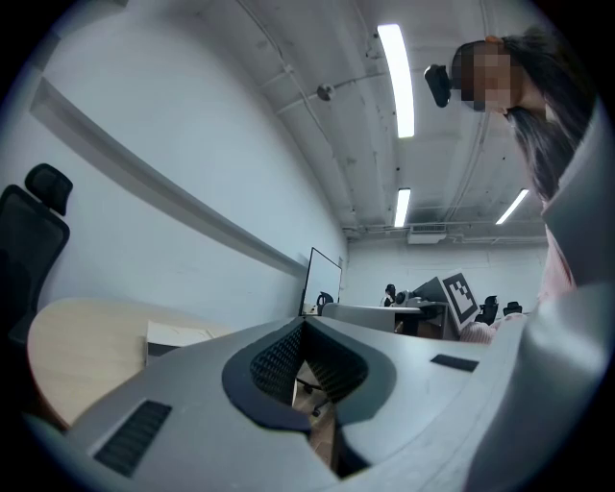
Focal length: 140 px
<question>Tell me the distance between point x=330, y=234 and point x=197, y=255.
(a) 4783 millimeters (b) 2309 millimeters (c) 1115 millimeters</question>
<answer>b</answer>
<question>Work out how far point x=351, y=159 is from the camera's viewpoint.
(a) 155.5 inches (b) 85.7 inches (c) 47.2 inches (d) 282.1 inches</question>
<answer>b</answer>
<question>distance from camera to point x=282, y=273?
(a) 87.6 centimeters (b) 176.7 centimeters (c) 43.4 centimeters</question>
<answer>b</answer>
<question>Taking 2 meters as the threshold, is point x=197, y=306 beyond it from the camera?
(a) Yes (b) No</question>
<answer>b</answer>
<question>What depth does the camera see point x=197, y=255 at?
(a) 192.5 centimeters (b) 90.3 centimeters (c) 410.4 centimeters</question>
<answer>b</answer>
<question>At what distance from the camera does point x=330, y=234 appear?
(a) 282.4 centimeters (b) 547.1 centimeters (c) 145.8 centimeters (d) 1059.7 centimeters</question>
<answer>a</answer>
